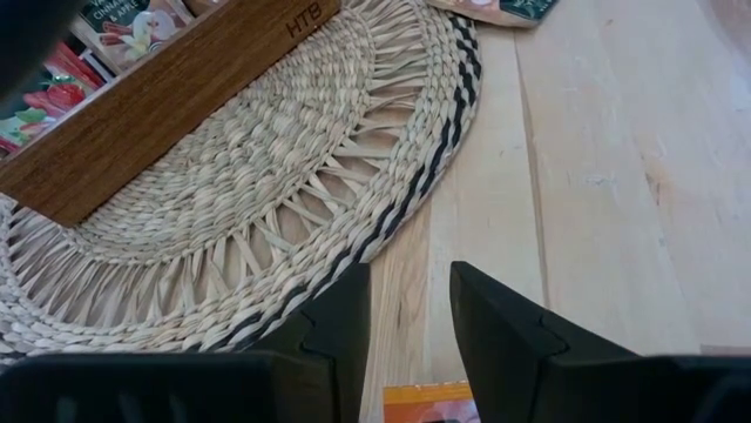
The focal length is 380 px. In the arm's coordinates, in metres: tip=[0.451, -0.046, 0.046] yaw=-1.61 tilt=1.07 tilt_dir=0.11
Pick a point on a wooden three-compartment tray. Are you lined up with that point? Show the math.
Wooden three-compartment tray: at (72, 168)
Going straight down, the gripper lands at: (435, 338)
Gap right in the picture ≈ -0.193 m
Gap up in the picture ≈ 0.105 m
Picture right, in the arm's axes = (cos(yaw), sin(yaw)) = (cos(-1.61), sin(-1.61)) = (-0.039, -0.999)
Picture up, in the arm's axes = (-sin(yaw), cos(yaw)) = (0.999, -0.039)
Move = gap right × picture right + gap up × picture up = -0.193 × (-0.039, -0.999) + 0.105 × (0.999, -0.039) = (0.112, 0.189) m
Target = tip + move = (0.451, -0.046) + (0.112, 0.189) = (0.563, 0.143) m
Distance to move = √(0.112² + 0.189²) = 0.220 m
Lined up (within 0.02 m)? 0.220 ≥ 0.02, so no
